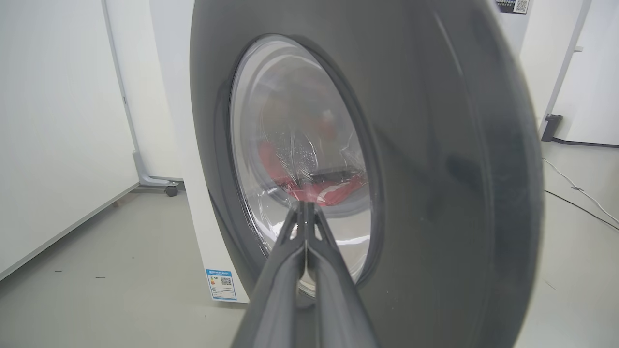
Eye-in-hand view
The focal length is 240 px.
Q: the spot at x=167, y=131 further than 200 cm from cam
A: no
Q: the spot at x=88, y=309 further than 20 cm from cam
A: yes
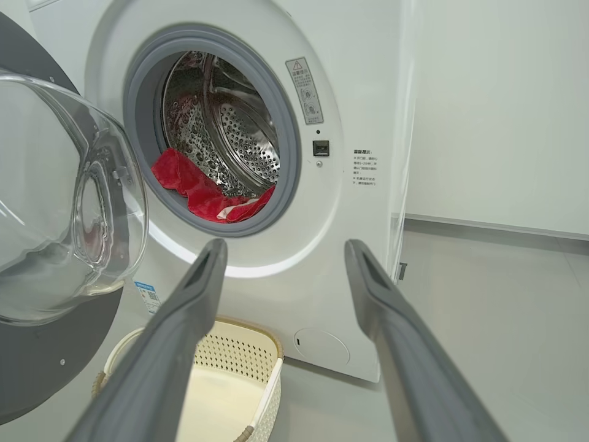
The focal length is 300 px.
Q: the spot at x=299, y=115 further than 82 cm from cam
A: no
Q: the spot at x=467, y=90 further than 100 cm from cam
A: no
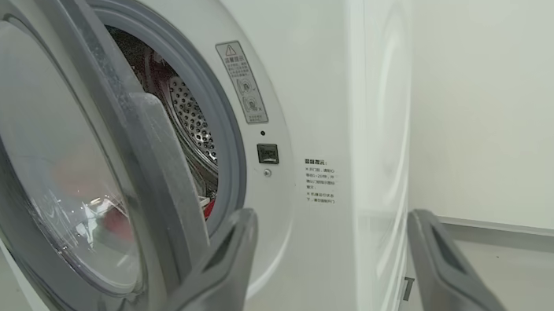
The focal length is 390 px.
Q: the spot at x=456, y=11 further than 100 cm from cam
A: no
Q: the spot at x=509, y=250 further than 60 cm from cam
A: yes
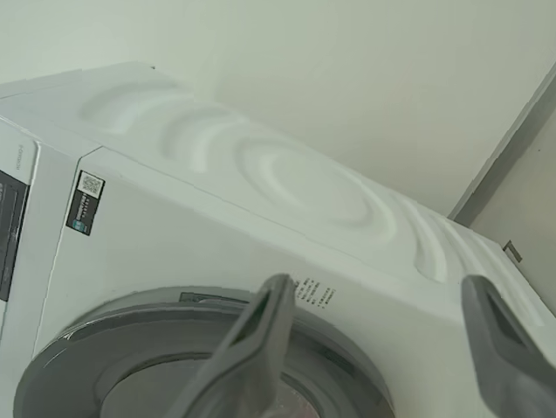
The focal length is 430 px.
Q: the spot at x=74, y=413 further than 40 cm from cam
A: yes
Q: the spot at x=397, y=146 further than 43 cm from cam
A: yes
